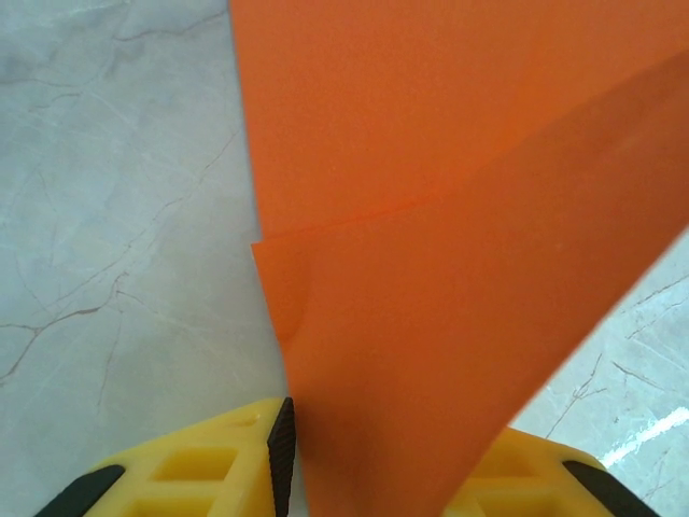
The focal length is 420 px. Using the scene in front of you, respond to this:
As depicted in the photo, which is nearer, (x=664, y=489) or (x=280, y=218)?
(x=280, y=218)

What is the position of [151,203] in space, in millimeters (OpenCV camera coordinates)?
(-39, -12, 88)

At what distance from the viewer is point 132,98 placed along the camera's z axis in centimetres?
8.6

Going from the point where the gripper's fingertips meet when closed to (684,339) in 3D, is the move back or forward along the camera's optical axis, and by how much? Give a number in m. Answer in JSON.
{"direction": "forward", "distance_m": 0.031}

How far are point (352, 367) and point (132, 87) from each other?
0.073m

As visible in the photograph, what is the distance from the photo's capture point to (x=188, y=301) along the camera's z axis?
9.0 cm

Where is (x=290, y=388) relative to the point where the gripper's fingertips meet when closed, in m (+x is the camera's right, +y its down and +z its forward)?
(-0.012, -0.006, 0.003)

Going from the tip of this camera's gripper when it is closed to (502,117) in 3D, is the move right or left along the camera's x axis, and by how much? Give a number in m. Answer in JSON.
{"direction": "right", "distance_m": 0.037}

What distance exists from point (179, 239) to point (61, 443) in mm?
48

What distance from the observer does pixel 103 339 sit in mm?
87

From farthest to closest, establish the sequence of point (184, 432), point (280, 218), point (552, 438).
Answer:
1. point (552, 438)
2. point (280, 218)
3. point (184, 432)

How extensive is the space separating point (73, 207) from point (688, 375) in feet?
0.554

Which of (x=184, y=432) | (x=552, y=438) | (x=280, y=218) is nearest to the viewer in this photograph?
(x=184, y=432)

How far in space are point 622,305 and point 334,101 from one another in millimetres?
97

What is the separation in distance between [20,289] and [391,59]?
0.302 ft

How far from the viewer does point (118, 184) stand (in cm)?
8.6

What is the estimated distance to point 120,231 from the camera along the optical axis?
0.087 meters

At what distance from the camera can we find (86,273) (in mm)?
85

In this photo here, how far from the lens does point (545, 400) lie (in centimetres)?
11.3

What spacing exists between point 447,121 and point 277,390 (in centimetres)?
7.3

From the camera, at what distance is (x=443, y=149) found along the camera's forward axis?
97 mm

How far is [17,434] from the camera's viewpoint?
8.3cm

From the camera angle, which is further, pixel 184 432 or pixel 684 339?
pixel 684 339

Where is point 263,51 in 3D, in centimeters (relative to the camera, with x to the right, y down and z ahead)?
(-1.6, -4.6, 9.2)

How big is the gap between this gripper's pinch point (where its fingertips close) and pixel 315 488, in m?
0.017

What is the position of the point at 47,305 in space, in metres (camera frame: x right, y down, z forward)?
(-0.058, 0.009, 0.084)

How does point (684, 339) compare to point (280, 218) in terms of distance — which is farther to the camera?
point (684, 339)
